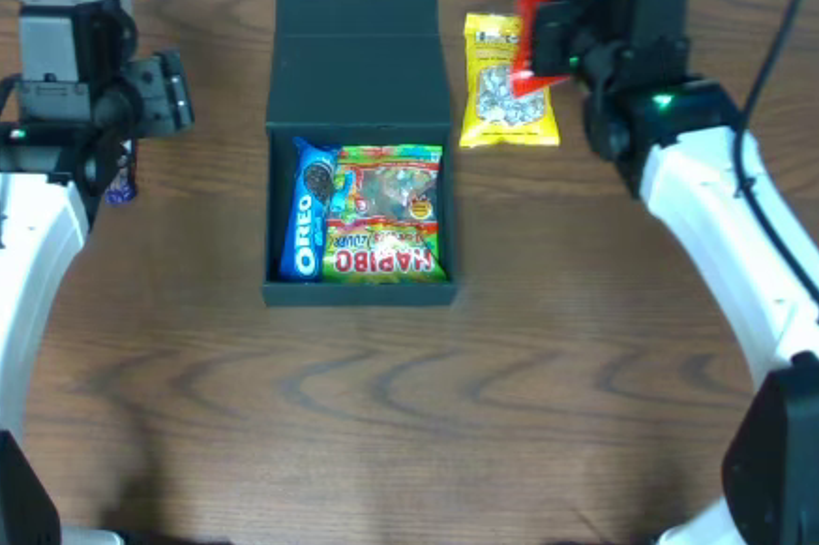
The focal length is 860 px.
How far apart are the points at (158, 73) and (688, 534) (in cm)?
54.7
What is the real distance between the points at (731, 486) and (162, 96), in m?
0.51
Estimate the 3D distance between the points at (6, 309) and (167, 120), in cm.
29.1
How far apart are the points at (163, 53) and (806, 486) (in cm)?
56.7
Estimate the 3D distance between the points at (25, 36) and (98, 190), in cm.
11.4
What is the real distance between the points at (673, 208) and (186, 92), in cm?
41.0
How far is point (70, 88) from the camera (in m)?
0.59
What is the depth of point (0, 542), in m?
0.42
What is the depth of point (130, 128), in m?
0.68
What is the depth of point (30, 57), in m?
0.58
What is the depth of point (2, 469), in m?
0.41
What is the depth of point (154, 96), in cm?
71.5
